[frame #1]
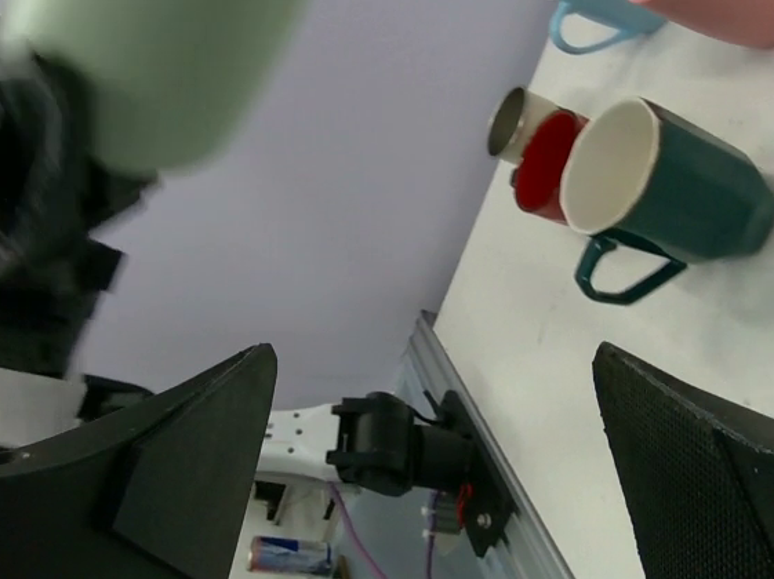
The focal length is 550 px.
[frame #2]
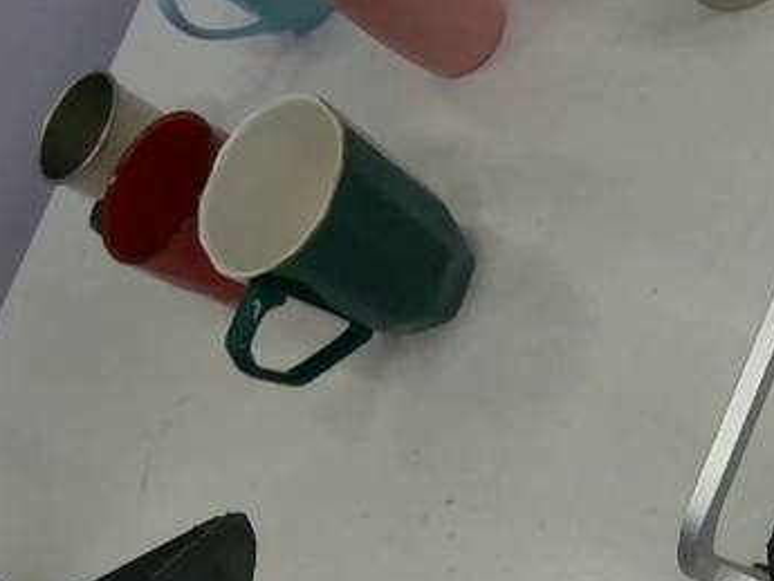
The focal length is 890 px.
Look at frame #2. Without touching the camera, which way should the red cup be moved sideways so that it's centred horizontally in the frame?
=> Right
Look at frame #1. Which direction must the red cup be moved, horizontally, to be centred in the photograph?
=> Left
